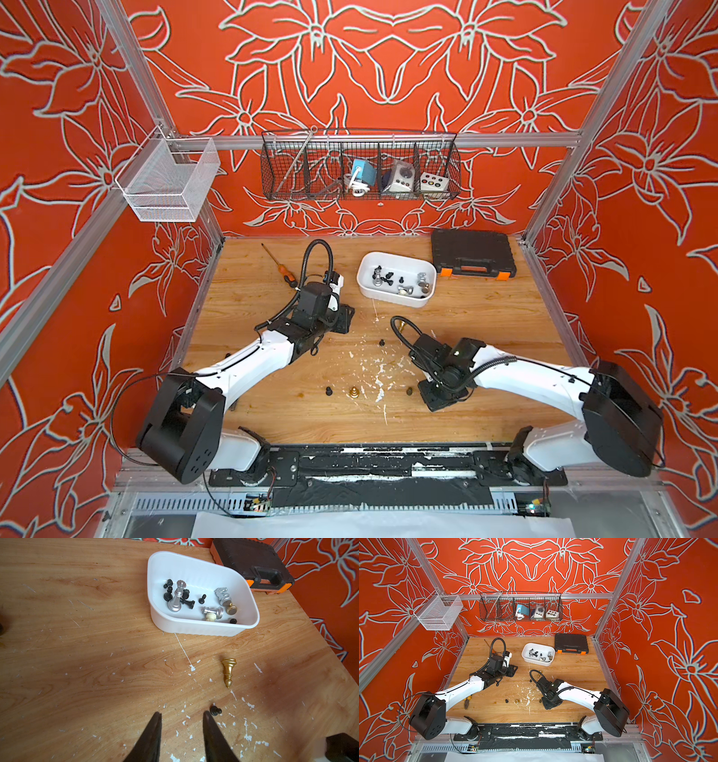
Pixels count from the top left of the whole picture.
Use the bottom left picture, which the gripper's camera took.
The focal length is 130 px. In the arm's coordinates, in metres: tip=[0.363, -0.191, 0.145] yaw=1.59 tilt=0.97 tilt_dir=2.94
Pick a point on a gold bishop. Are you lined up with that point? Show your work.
Gold bishop: at (229, 672)
Going straight down, the gripper lands at: (157, 715)
Offset right in the image ≈ 0.139 m
Offset up in the image ≈ 0.074 m
Image right, in the arm's axes = (cos(yaw), sin(yaw)) = (cos(1.59), sin(1.59)) = (-0.019, 1.000)
Image up, in the arm's axes = (-sin(yaw), cos(yaw)) = (-1.000, -0.019)
Move = offset right · image right + offset up · image up = 0.139 · (-0.019, 1.000) + 0.074 · (-1.000, -0.019) = (-0.077, 0.138) m
Goal = tip + move = (0.363, -0.191) + (-0.077, 0.138) = (0.286, -0.053) m
Length of the move = √((-0.077)² + 0.138²) = 0.158 m
Lined up (within 0.02 m)? 0.158 ≥ 0.02, so no
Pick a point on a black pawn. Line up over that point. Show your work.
Black pawn: at (215, 710)
Going straight down, the gripper lands at: (157, 715)
Offset right in the image ≈ 0.102 m
Offset up in the image ≈ 0.006 m
Image right, in the arm's axes = (cos(yaw), sin(yaw)) = (cos(1.59), sin(1.59)) = (-0.019, 1.000)
Image up, in the arm's axes = (-sin(yaw), cos(yaw)) = (-1.000, -0.019)
Move = offset right · image right + offset up · image up = 0.102 · (-0.019, 1.000) + 0.006 · (-1.000, -0.019) = (-0.008, 0.102) m
Goal = tip + move = (0.363, -0.191) + (-0.008, 0.102) = (0.355, -0.089) m
Length of the move = √((-0.008)² + 0.102²) = 0.102 m
Lined up before the move (within 0.02 m)? 0.102 ≥ 0.02, so no
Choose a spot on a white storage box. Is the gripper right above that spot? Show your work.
White storage box: at (203, 629)
Going straight down, the gripper lands at: (157, 715)
Offset right in the image ≈ 0.073 m
Offset up in the image ≈ 0.143 m
Image right, in the arm's axes = (cos(yaw), sin(yaw)) = (cos(1.59), sin(1.59)) = (-0.019, 1.000)
Image up, in the arm's axes = (-sin(yaw), cos(yaw)) = (-1.000, -0.019)
Move = offset right · image right + offset up · image up = 0.073 · (-0.019, 1.000) + 0.143 · (-1.000, -0.019) = (-0.144, 0.070) m
Goal = tip + move = (0.363, -0.191) + (-0.144, 0.070) = (0.219, -0.121) m
Length of the move = √((-0.144)² + 0.070²) = 0.160 m
Lined up (within 0.02 m)? 0.160 ≥ 0.02, so no
